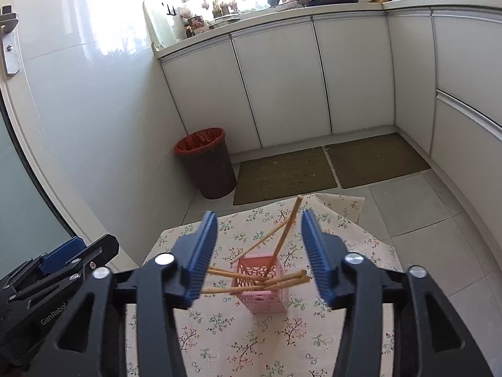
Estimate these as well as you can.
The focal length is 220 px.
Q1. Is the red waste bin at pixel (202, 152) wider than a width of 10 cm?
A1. Yes.

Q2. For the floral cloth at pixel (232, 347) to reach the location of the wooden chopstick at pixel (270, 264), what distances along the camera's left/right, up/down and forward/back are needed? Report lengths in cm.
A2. Right 7 cm / up 16 cm / forward 5 cm.

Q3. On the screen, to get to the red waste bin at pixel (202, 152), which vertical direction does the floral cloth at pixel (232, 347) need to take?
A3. Up.

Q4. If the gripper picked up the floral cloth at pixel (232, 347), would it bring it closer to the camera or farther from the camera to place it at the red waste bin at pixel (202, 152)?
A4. Farther.

